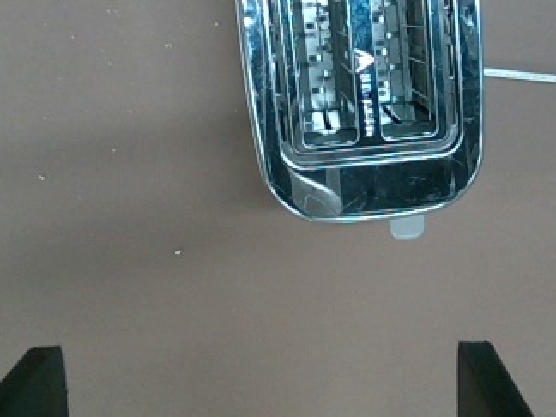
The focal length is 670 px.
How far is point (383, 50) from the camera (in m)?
0.46
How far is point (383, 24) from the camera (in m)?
0.46
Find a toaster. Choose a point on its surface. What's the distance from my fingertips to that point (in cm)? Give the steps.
Where the fingertips would meet: at (262, 356), depth ≈ 16.4 cm
Toaster: at (357, 98), depth ≈ 44.1 cm
Forward = object depth - fingertip depth = 44.1 - 16.4 = 27.7 cm
Right of the fingertips ≈ 4.5 cm
Down from the fingertips ≈ -7.0 cm
Distance = sqrt(forward^2 + right^2 + down^2) = sqrt(27.7^2 + 4.5^2 + (-7.0)^2) = 28.9 cm
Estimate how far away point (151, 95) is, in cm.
61.2
